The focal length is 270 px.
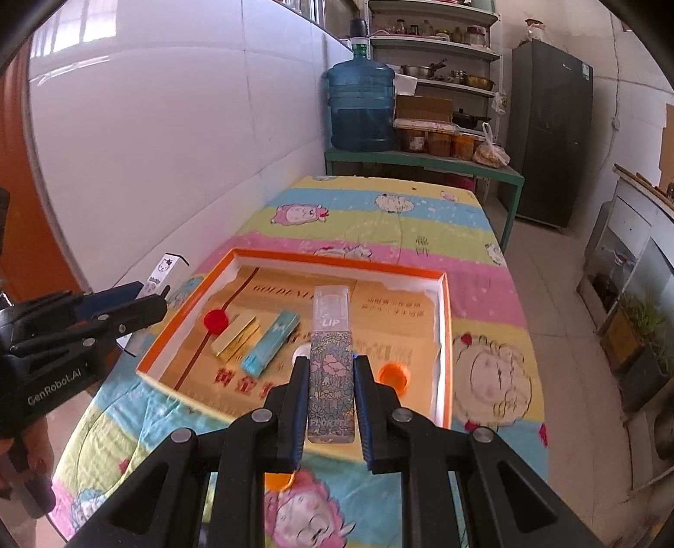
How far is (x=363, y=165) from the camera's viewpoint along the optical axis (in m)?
1.389

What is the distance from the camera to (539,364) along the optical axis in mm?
757

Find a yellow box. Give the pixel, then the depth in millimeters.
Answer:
(237, 336), 263 millimeters

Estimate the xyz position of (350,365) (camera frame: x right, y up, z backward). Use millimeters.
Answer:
(6, -41, -114)

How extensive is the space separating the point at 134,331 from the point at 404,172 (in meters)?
1.655

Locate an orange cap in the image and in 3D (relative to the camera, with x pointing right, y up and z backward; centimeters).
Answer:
[394,375], at (5.4, -9.4, -23.1)

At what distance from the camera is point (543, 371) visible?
73.2cm

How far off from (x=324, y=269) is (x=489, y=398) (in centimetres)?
25.5

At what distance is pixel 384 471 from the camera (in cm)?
6.2

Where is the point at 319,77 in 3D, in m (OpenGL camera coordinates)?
(-0.062, 0.754, -0.810)

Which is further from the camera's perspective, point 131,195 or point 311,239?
point 311,239

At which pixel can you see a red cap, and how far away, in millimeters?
(216, 320), 284 millimeters

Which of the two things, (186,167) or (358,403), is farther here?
(186,167)

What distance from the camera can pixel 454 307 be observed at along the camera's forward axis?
310 millimetres

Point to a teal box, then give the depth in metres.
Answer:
(271, 341), 0.260 metres

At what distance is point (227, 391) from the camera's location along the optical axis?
22.8 centimetres

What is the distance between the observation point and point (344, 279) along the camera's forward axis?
0.353m

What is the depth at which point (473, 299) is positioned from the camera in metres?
0.319

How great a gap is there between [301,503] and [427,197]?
0.632 m

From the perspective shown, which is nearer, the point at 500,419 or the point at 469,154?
the point at 500,419

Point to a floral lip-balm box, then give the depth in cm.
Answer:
(331, 364), 11.4 cm

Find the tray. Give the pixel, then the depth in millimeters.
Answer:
(336,263), 347 millimeters

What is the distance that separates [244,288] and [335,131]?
2.959ft
